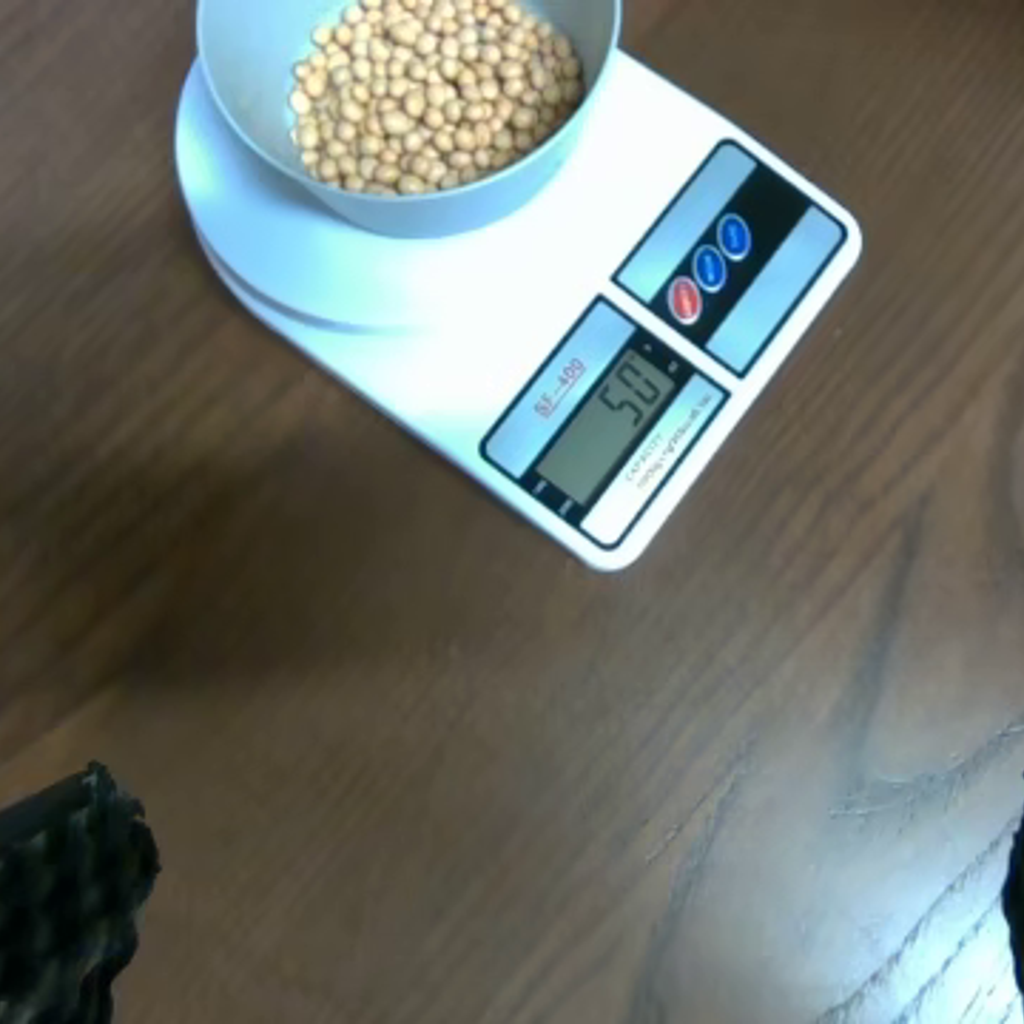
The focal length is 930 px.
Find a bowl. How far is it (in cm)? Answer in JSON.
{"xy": [436, 217], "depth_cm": 26.7}
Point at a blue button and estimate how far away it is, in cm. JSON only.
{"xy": [706, 260], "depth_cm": 31.3}
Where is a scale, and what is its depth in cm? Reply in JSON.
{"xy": [567, 339], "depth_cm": 30.4}
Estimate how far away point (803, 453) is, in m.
0.32
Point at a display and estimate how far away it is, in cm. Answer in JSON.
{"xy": [630, 396], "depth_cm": 30.4}
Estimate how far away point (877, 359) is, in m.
0.33
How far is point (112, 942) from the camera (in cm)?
9.5
